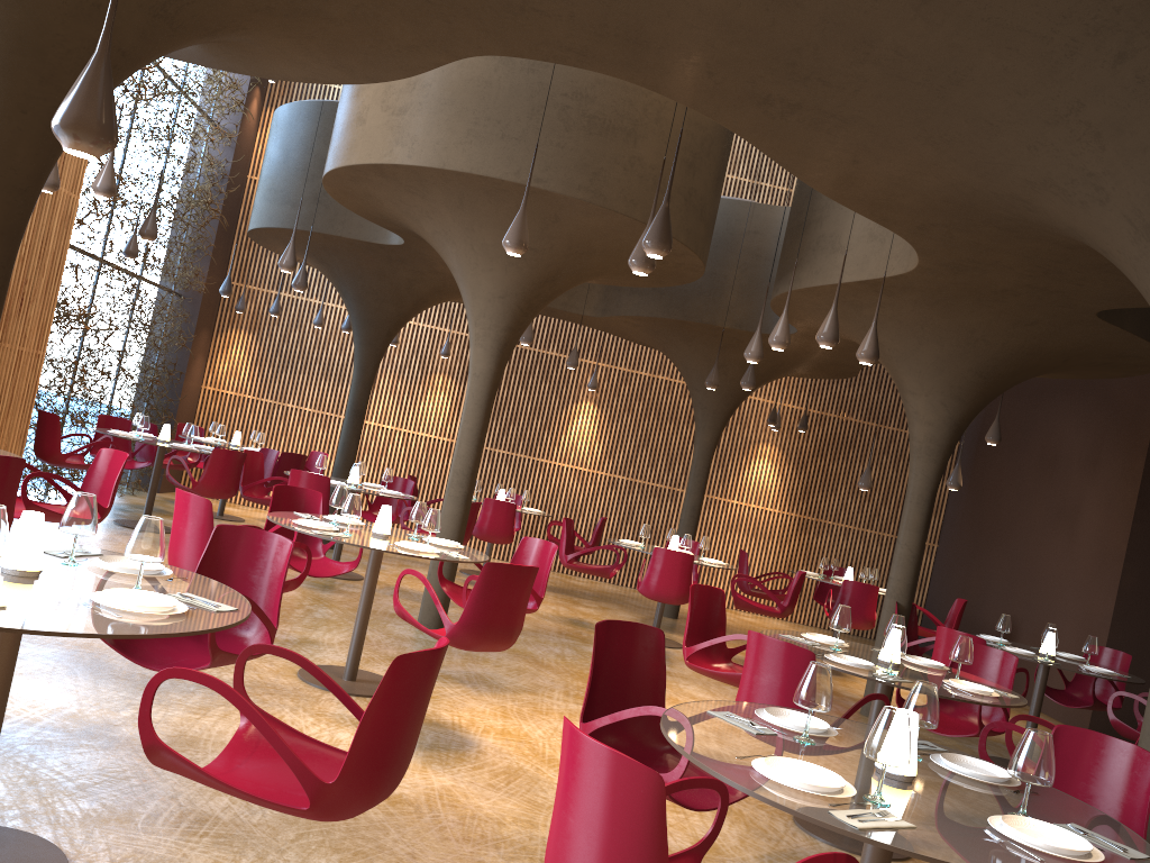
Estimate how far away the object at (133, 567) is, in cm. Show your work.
Endpoints: (86, 560), (172, 572)
Actual span: about 36.8 cm
Apparent span = sqrt((172 - 86)^2 + (572 - 560)^2) = 87 px
Focal length: about 1000 px
Depth = focal length * actual span / apparent span = 1000 * 36.8 / 87 = 423.0 cm
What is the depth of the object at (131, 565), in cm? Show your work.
Endpoints: (99, 561), (172, 570)
Actual span: about 31.0 cm
Apparent span = sqrt((172 - 99)^2 + (570 - 561)^2) = 74 px
Depth = focal length * actual span / apparent span = 1000 * 31.0 / 74 = 418.9 cm
